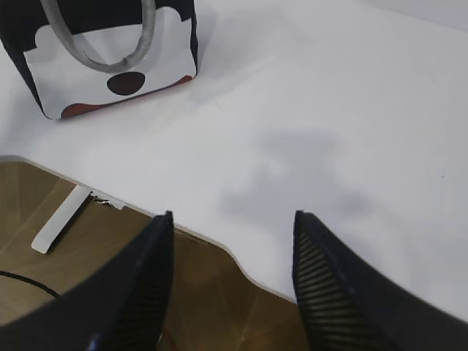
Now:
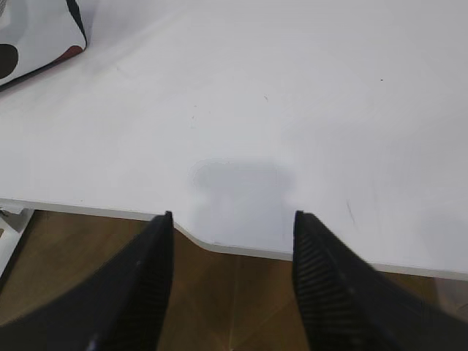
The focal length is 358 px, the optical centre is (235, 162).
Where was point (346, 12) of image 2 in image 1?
[433, 91]
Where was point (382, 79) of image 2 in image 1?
[445, 170]
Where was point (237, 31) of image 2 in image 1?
[325, 88]
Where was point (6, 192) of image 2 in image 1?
[115, 192]
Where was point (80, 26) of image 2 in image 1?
[195, 59]
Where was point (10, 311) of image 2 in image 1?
[73, 247]
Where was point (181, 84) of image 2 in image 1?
[265, 130]
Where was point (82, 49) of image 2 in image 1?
[192, 78]
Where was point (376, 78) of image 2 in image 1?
[440, 168]
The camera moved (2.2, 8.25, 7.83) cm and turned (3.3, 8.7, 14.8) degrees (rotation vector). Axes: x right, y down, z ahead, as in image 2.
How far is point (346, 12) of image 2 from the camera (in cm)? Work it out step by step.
Match in image 1: (433, 91)
Lens distortion: small
With the camera's turn undone = (433, 91) rotated by (-3.3, -8.7, -14.8) degrees = (346, 78)
Parallax in y = 78 - 12 = 66 px
Pixels from centre = 78 - 162 = -84 px
Depth = (focal length * move down - pixels from centre * move ahead) / parallax = (358 * 8.25 - (-84) * 7.83) / 66 = (2953.5 - (-657.72)) / 66 = 3611.22 / 66 = 54.7 cm
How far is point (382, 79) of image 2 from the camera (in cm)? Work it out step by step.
Match in image 1: (445, 170)
Lens distortion: small
With the camera's turn undone = (445, 170) rotated by (-3.3, -8.7, -14.8) degrees = (376, 146)
Parallax in y = 146 - 79 = 67 px
Pixels from centre = 146 - 162 = -16 px
Depth = (focal length * move down - pixels from centre * move ahead) / parallax = (358 * 8.25 - (-16) * 7.83) / 67 = (2953.5 - (-125.28)) / 67 = 3078.78 / 67 = 46.0 cm
